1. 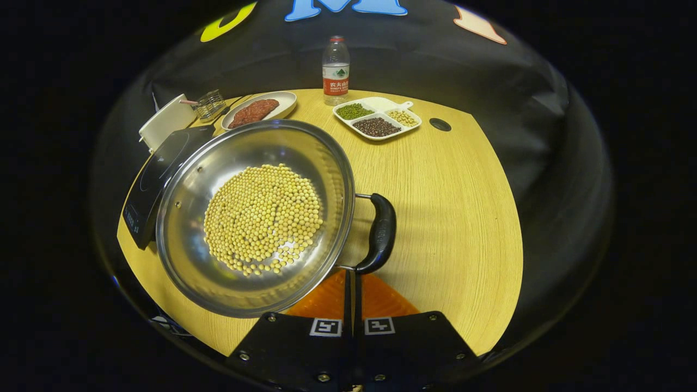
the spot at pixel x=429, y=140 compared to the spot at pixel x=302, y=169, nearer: the spot at pixel x=302, y=169
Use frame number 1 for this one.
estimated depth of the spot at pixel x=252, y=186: 0.23 metres
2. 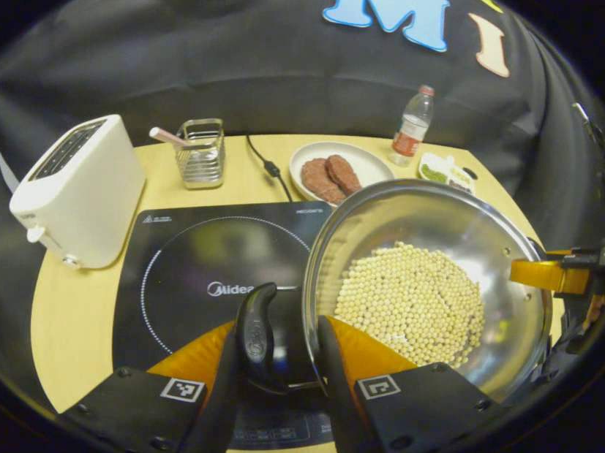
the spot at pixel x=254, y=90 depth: 0.42 metres
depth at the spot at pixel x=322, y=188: 0.41 metres
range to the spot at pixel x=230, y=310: 0.21 metres
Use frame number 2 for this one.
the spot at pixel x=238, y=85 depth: 0.40 metres
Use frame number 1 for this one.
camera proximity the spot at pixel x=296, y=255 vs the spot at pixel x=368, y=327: the spot at pixel x=368, y=327
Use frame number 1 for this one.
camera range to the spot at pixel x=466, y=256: 0.18 metres
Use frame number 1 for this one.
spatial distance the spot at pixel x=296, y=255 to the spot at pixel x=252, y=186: 0.13 metres
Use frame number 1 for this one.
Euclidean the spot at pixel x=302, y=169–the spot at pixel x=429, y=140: 0.25 metres
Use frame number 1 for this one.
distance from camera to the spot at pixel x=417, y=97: 0.42 metres
